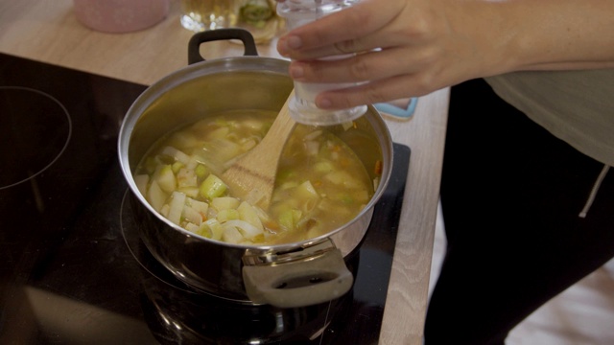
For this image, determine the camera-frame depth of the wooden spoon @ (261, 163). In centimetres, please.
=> Around 82.0 centimetres.
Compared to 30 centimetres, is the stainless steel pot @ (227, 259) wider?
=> No
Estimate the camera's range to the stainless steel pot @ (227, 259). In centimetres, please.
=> 67.2 centimetres from the camera.
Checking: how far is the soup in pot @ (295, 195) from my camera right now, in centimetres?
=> The camera is 83.1 centimetres from the soup in pot @ (295, 195).
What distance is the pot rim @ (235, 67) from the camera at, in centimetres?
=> Looks like 82.9 centimetres.
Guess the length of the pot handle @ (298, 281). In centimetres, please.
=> Somewhere around 8.1 centimetres.
